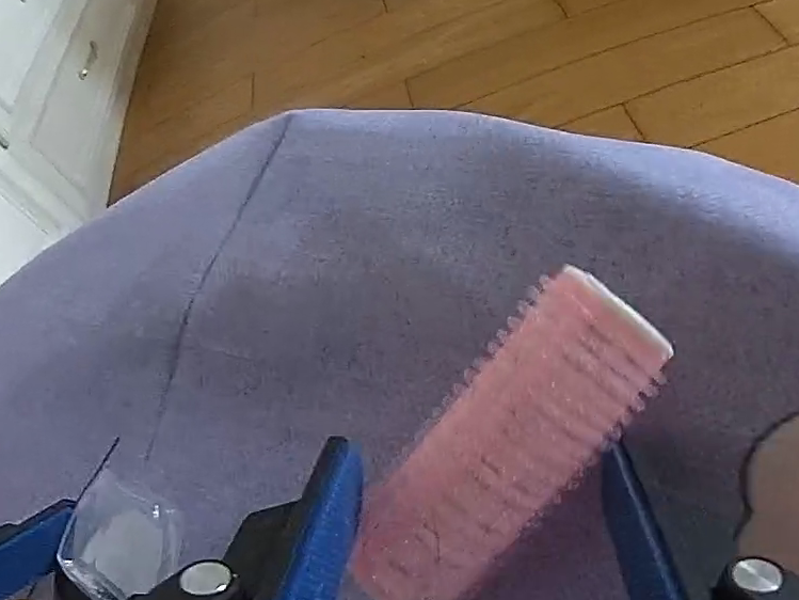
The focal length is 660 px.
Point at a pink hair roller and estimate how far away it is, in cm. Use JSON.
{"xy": [515, 436], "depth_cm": 11.3}
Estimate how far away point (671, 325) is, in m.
0.129
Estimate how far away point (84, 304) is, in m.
0.197
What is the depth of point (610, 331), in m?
0.111
